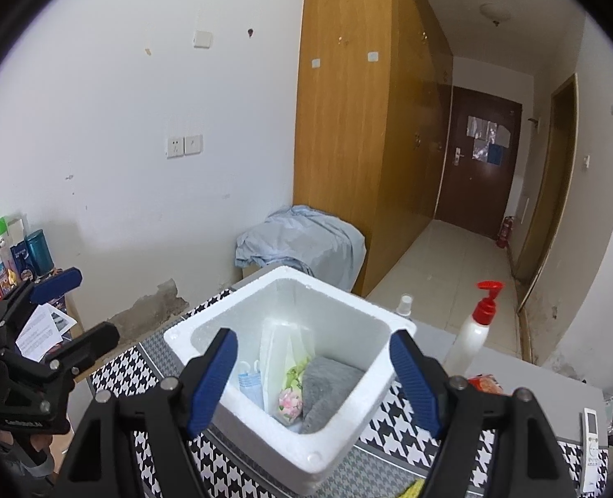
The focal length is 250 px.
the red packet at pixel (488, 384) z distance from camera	27.7 cm
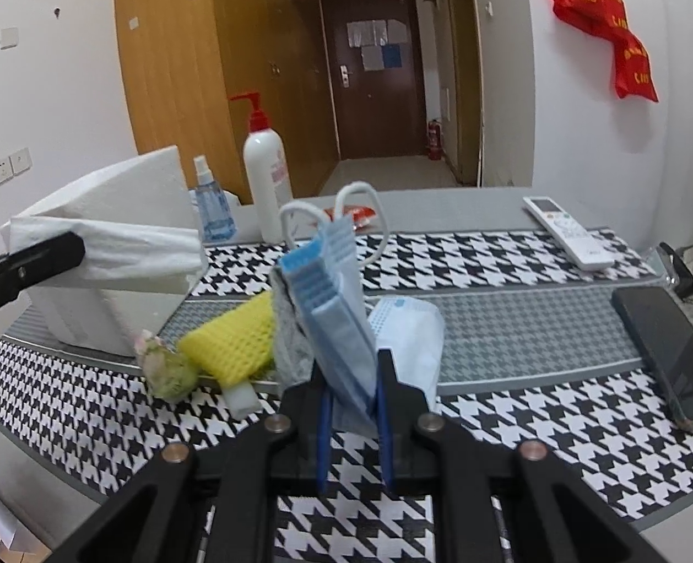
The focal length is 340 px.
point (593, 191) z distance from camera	113.1 cm
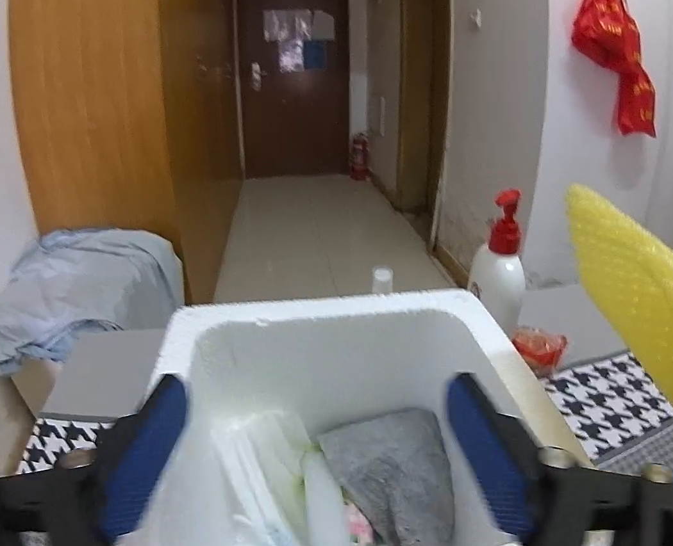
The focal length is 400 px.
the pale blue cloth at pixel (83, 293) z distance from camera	93.5 cm
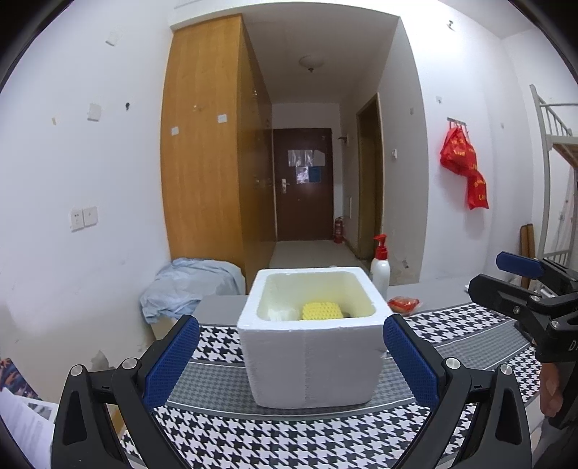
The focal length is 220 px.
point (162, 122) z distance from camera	121.0 cm
